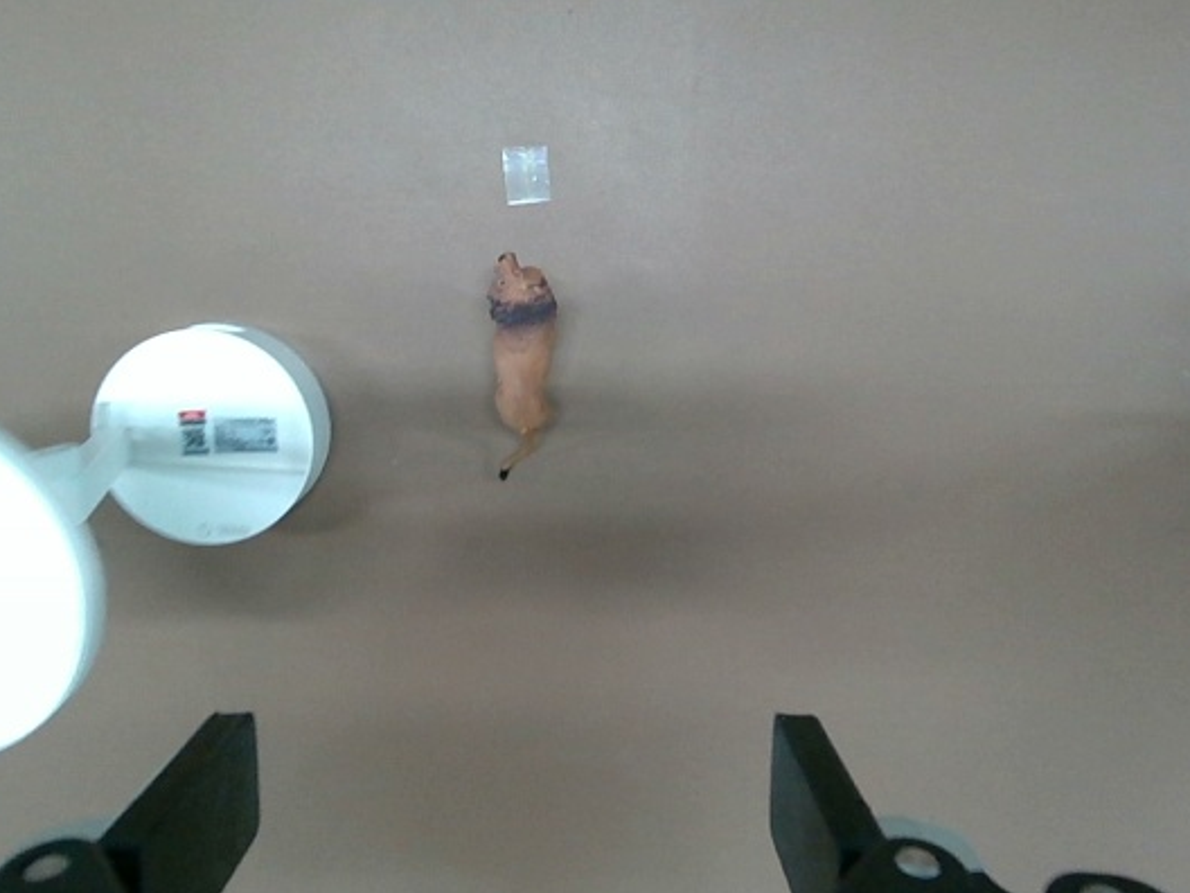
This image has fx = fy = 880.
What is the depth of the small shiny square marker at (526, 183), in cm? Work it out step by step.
Physical span ≈ 3.0 cm
Opposite edges: (526, 147), (526, 204)
Span in the image = 204 - 147 = 57 px
Distance from the camera = focal length · physical span / span in the image = 880 · 3.0 / 57 = 46.3 cm
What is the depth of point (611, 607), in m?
0.519
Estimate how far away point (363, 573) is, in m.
0.513
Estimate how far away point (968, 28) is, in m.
0.461
